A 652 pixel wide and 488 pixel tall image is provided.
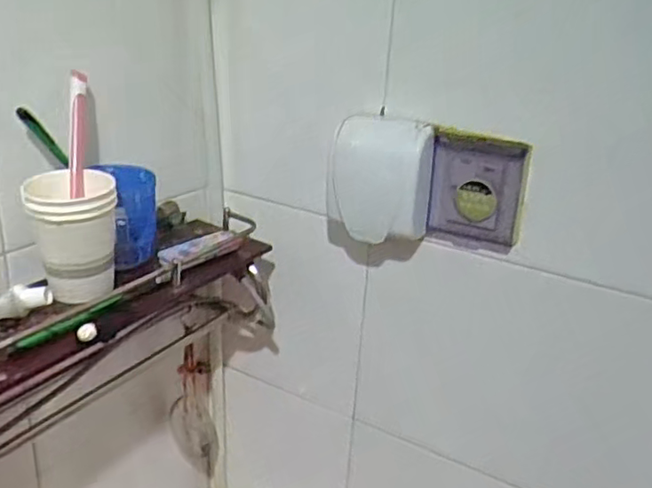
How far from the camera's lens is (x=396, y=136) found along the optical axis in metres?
0.57

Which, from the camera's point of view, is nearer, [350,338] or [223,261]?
[223,261]

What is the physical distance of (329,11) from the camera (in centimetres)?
62.6

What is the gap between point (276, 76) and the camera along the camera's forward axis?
0.69 meters

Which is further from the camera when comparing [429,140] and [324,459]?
[324,459]

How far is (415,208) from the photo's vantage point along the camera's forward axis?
608 mm

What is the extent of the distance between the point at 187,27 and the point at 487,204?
1.200 ft

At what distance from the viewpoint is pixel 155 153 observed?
2.334 feet

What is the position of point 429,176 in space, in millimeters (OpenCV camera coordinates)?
(99, -65, 592)

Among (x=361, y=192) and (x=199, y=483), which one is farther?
(x=199, y=483)

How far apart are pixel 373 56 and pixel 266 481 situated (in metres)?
0.61

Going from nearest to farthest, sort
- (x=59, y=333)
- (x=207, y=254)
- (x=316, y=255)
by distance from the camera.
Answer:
(x=59, y=333) → (x=207, y=254) → (x=316, y=255)

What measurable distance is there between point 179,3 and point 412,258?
364 mm

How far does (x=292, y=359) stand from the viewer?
2.576 feet

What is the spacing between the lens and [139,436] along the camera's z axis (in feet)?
2.74

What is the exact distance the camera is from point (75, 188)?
1.755 feet

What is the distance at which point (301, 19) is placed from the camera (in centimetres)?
64.7

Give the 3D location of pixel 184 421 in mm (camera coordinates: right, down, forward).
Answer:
(-178, 222, 779)

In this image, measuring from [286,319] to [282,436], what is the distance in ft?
0.60

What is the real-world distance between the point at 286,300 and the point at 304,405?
0.15 m

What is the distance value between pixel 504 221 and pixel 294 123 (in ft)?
0.86

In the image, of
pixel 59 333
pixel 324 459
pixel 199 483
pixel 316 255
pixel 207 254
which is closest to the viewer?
pixel 59 333

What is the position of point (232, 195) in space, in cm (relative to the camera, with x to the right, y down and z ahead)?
(-11.2, -5.8, 74.1)
